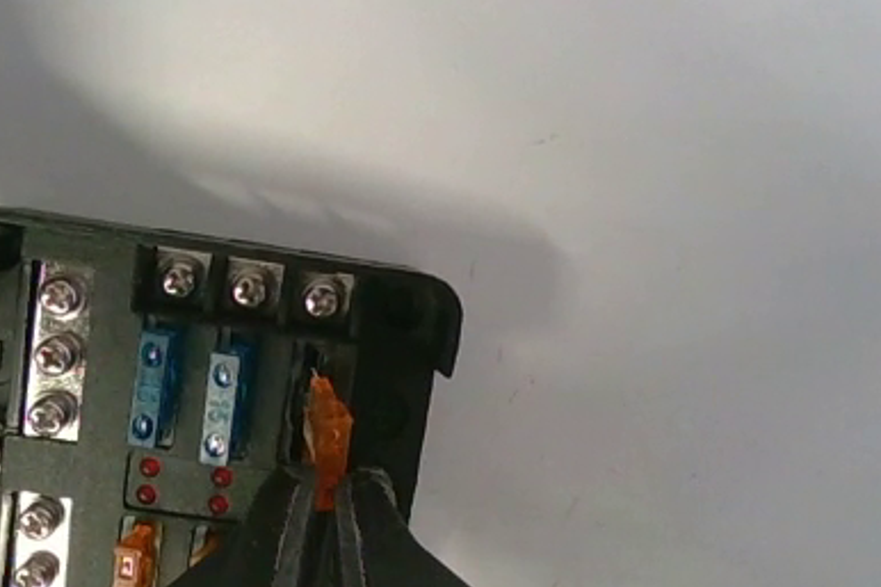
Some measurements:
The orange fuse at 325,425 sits 1.1cm from the gripper's fingertips.
